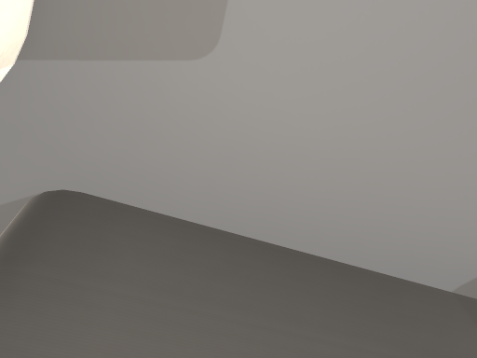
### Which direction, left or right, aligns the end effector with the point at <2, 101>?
Left.

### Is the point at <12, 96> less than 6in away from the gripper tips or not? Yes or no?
Yes

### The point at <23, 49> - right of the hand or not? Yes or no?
No

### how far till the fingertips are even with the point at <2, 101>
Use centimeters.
0.5cm forward.

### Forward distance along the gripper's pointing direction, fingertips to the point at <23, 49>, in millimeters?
About 5mm, forward only.

